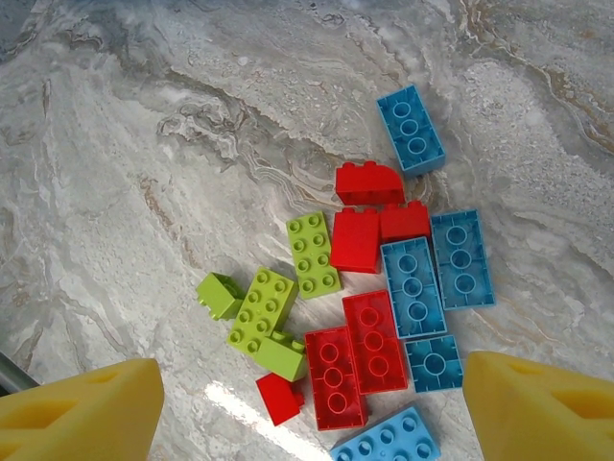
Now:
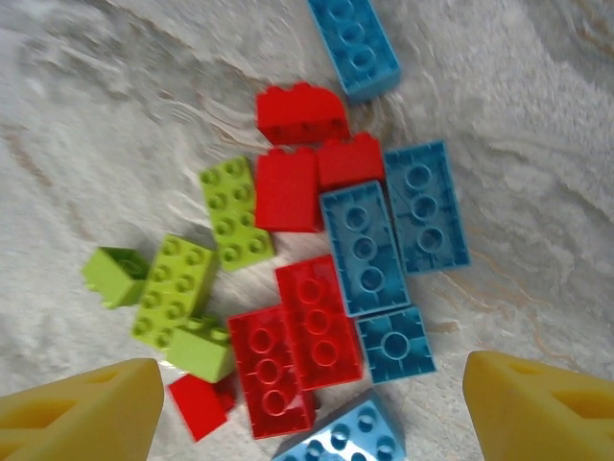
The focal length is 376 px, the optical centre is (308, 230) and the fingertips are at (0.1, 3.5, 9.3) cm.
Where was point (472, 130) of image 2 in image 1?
[501, 201]
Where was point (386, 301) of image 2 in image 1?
[428, 328]
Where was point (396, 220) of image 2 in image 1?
[438, 267]
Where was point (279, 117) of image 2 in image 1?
[352, 186]
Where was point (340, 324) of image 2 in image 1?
[391, 344]
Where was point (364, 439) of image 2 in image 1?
[406, 438]
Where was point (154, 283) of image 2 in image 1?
[249, 303]
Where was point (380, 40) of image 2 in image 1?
[430, 132]
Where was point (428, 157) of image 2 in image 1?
[464, 220]
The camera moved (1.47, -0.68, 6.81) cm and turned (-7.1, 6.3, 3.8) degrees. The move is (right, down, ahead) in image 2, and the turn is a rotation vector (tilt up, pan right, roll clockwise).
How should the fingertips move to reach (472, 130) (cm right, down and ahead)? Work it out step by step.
Same point in image 1: (501, 201)
Lens distortion: small
Corrected for the turn = (501, 201) rotated by (7.1, -6.3, -3.8) degrees = (451, 145)
Shift in x = 451 - 472 = -21 px
Pixels from centre = 451 - 308 = 143 px
Depth = (focal length * move right - pixels from centre * move ahead) / shift = (376 * 1.47 - 143 * 6.81) / (-21) = (552.72 - 973.83) / (-21) = -421.11 / (-21) = 20.1 cm
Right of the camera = (x - centre x) * depth / focal length = (472 - 308) * 20.1 / 376 = 8.8 cm
Down from the camera = (y - centre y) * depth / focal length = (130 - 230) * 20.1 / 376 = -5.3 cm
Offset = (right, down, depth) - fingertips = (8.8, -5.3, 20.1) - (0.1, 3.5, 9.3) = (8.7, -8.8, 10.8) cm
Would closing now pinch that exact spot? no
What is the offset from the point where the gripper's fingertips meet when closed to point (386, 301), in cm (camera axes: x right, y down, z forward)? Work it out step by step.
Same point in image 1: (428, 328)
Lens distortion: small
Corrected for the turn = (428, 328) rotated by (7.1, -6.3, -3.8) degrees = (386, 271)
Shift in y = 271 - 301 = -30 px
Pixels from centre = 271 - 230 = 41 px
Depth = (focal length * move down - pixels from centre * move ahead) / shift = (376 * (-0.68) - 41 * 6.81) / (-30) = (-255.68 - 279.21) / (-30) = -534.89 / (-30) = 17.8 cm
Right of the camera = (x - centre x) * depth / focal length = (386 - 308) * 17.8 / 376 = 3.7 cm
Down from the camera = (y - centre y) * depth / focal length = (301 - 230) * 17.8 / 376 = 3.4 cm
Offset = (right, down, depth) - fingertips = (3.7, 3.4, 17.8) - (0.1, 3.5, 9.3) = (3.6, -0.1, 8.5) cm
Would closing now pinch that exact spot? no
